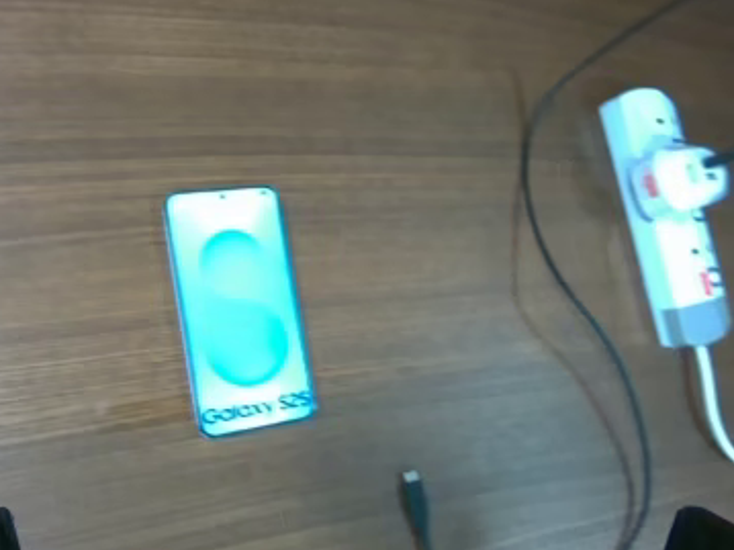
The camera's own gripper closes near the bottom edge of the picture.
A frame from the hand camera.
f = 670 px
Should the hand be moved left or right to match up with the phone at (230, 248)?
Left.

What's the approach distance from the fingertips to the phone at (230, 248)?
30.3cm.

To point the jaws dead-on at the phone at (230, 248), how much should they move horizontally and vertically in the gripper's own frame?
Left: 7.0cm, down: 7.1cm.

